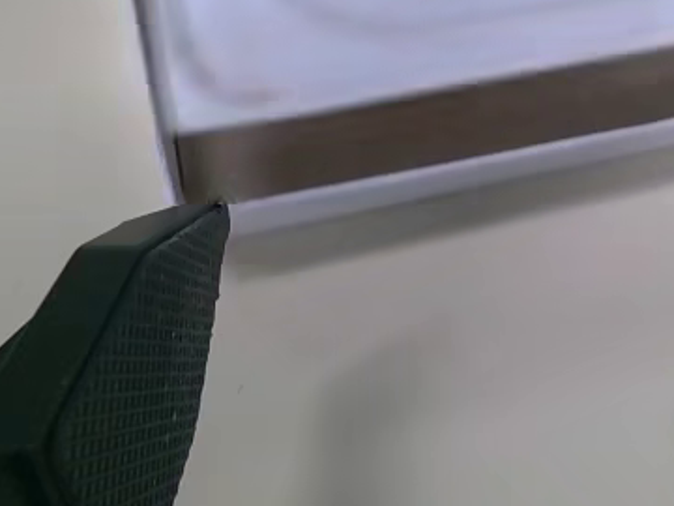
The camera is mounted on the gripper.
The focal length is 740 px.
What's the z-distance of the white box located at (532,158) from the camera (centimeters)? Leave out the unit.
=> 17.2
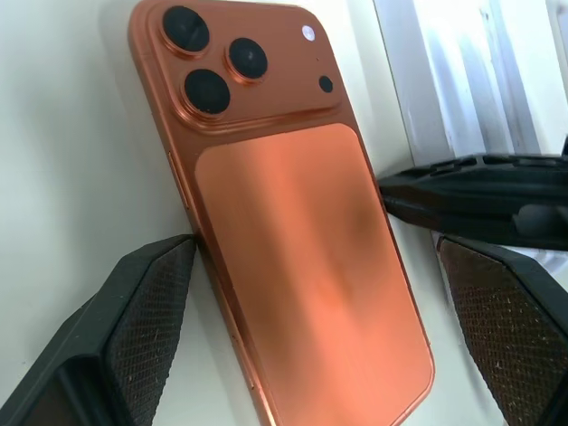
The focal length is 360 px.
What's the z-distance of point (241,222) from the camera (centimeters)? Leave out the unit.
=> 9.6
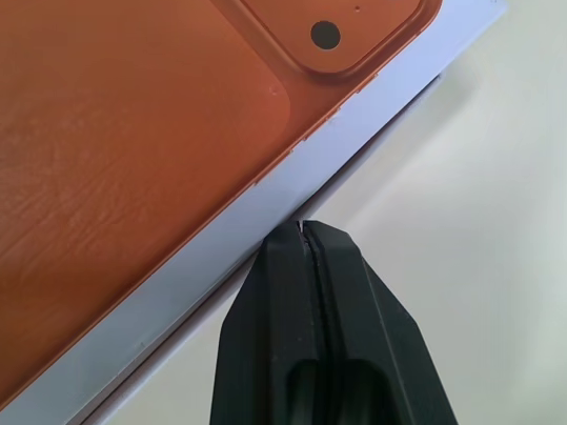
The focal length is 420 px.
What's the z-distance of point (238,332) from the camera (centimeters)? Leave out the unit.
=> 6.5
